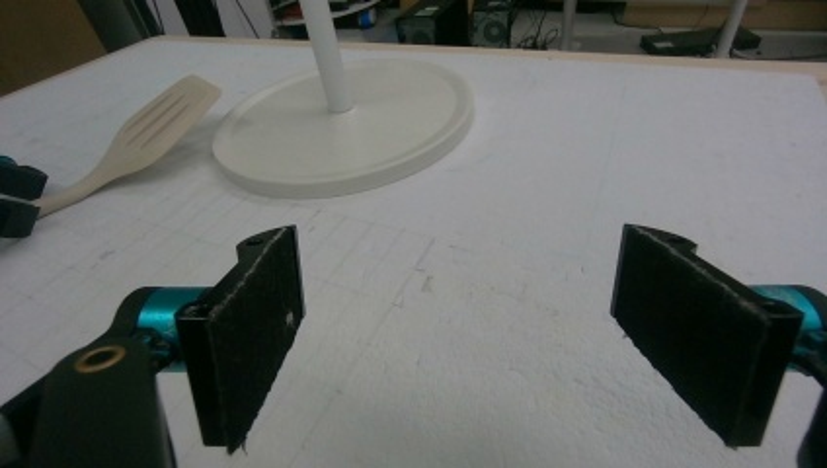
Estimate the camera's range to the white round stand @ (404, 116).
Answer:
318 mm
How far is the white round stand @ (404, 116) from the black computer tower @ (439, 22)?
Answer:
1506 mm
